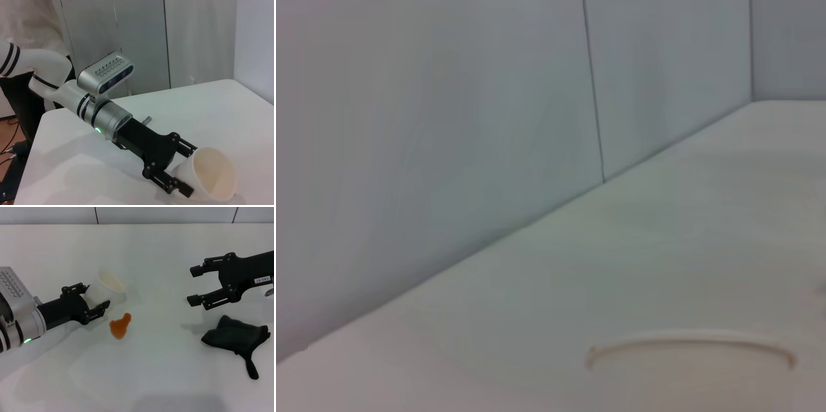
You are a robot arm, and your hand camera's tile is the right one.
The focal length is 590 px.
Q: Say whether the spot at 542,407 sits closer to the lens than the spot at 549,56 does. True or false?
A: true
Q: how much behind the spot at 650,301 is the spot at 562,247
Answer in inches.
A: 3.8
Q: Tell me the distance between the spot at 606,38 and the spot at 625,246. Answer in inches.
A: 9.5
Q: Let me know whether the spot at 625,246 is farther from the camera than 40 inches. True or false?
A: false
